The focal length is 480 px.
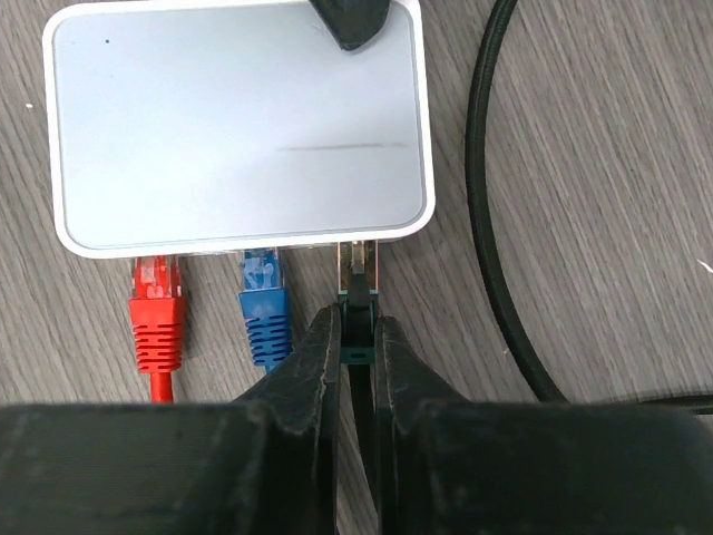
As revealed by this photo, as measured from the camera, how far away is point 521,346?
5.78 inches

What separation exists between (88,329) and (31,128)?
6.5 cm

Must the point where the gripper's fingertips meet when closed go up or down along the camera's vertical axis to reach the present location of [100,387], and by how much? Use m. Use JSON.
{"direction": "down", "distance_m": 0.020}

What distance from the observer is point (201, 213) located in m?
0.131

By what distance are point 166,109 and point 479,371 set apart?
0.121m

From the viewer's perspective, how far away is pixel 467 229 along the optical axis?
15.5 cm

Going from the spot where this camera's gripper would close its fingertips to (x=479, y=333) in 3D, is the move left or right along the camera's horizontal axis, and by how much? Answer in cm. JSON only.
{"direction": "right", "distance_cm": 3.9}

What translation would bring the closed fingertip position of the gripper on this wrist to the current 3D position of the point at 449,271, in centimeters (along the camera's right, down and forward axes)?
(2.9, -1.6, 0.6)

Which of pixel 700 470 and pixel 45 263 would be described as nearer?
pixel 700 470

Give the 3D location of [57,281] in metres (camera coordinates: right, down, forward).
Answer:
(-0.094, 0.004, 0.153)

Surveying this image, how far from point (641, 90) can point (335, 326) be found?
128 mm

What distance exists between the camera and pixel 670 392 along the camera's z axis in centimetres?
15.6

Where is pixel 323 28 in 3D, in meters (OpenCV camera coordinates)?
(-0.009, -0.065, 0.132)

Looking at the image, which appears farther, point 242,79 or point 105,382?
point 105,382

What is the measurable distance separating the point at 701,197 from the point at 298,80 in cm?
13.7

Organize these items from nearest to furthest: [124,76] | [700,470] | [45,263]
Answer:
[700,470] → [124,76] → [45,263]

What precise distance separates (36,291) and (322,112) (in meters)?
0.106

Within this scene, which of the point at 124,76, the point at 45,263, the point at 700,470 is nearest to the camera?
the point at 700,470

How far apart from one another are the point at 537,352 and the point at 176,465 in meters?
0.143

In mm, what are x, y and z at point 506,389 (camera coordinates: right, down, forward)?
(49, 40, 155)

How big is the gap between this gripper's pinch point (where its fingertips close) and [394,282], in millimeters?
17

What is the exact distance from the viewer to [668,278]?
156 millimetres

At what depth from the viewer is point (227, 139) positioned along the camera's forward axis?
13.1 centimetres

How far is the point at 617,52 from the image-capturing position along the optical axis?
6.15 inches

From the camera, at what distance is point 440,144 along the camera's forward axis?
0.155m

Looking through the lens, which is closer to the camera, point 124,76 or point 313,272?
point 124,76

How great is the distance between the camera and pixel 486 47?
0.151 m
